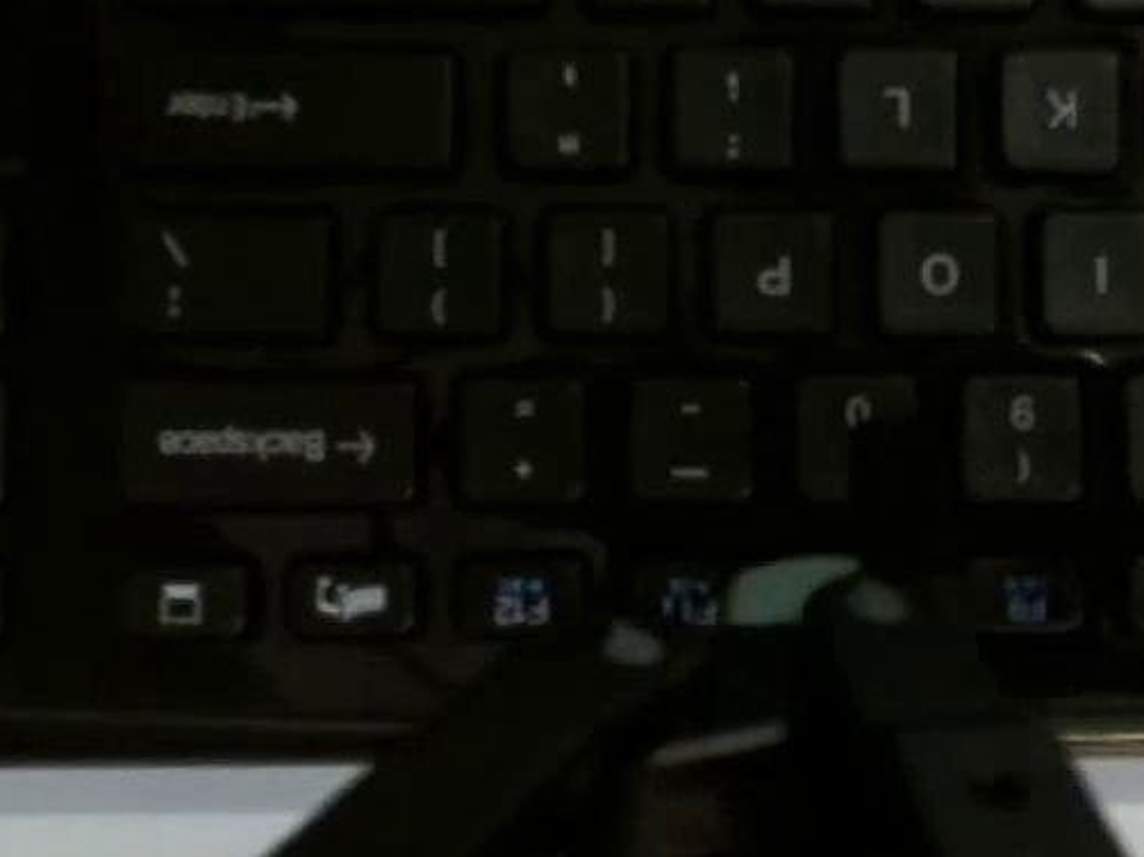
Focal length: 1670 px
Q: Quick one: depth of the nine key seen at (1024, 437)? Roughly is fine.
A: 19 cm
